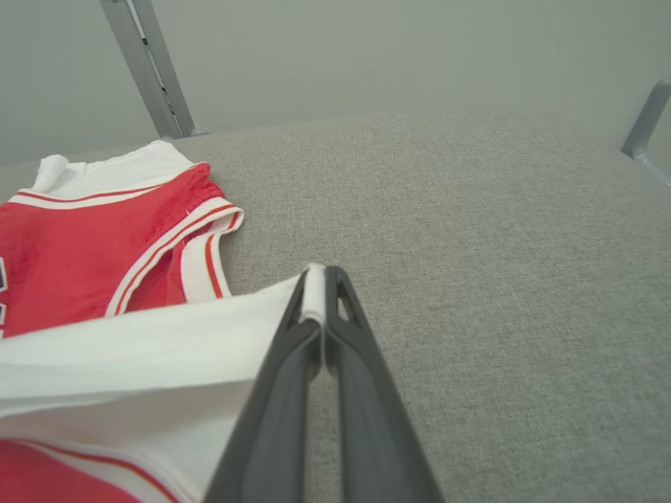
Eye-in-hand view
> Distance from camera to the spot at pixel (477,142) minus distance to the grey fabric desk at (492,244): what is it, in millimetres? Roughly is fine. Return JSON.
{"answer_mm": 92}
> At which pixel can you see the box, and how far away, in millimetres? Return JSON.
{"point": null, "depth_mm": null}
